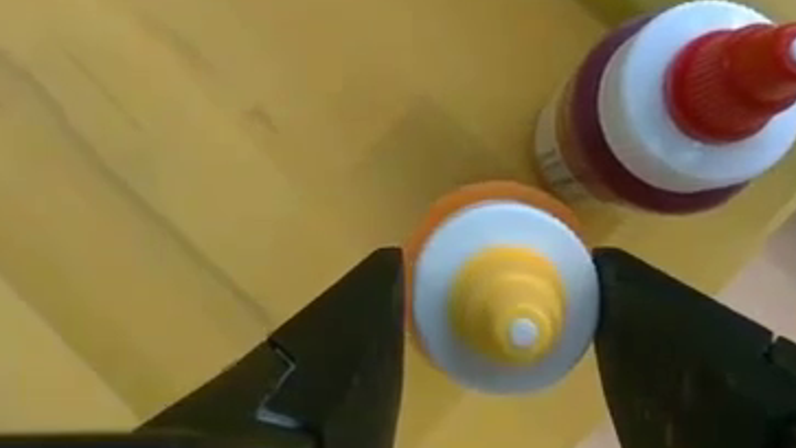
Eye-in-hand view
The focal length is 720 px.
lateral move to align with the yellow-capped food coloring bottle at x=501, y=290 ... Left by 0.3 cm.
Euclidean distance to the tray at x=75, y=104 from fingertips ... 15.3 cm.
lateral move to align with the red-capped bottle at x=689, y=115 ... Right by 2.5 cm.
